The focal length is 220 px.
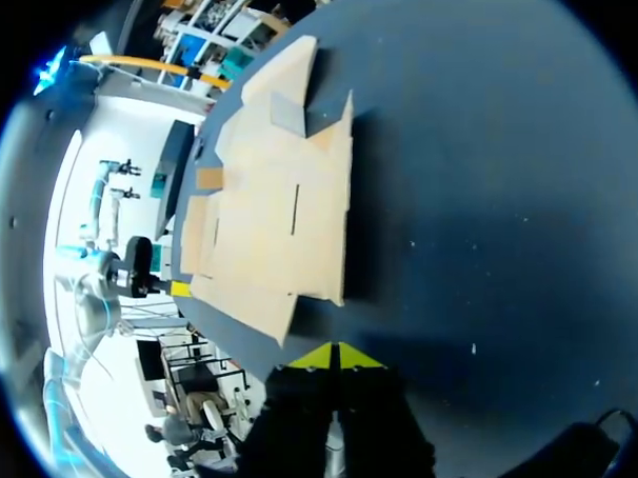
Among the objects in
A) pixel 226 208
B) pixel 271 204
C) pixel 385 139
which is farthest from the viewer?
pixel 226 208

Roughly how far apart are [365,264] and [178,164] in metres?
1.482

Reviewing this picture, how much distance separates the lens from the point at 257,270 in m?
0.213

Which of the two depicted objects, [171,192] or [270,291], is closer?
[270,291]

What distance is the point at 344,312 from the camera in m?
0.136

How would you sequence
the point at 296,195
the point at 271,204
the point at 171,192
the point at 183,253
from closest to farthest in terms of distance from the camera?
the point at 296,195, the point at 271,204, the point at 183,253, the point at 171,192

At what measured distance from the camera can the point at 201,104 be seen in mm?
2712

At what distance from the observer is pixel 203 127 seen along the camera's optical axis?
0.657 m

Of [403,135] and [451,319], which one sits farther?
[403,135]

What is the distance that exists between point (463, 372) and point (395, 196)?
106 mm

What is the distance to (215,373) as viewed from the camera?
216.3 cm

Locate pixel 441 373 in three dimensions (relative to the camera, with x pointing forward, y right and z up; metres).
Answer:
(0.086, 0.064, -0.069)

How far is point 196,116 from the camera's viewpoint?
274.7 cm

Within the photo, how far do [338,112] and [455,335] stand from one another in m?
0.186

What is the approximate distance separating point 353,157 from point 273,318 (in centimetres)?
14.2

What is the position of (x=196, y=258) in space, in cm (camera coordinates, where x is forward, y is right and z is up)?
(33.1, -20.8, -2.8)

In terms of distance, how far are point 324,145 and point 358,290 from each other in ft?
0.385

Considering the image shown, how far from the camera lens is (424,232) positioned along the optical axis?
0.108 m

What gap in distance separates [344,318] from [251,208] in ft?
0.544

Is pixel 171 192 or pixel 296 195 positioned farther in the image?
pixel 171 192

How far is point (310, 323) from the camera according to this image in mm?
156

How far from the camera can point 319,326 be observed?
0.491 feet

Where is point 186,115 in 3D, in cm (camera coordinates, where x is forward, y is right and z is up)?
(264.0, -211.0, 201.3)
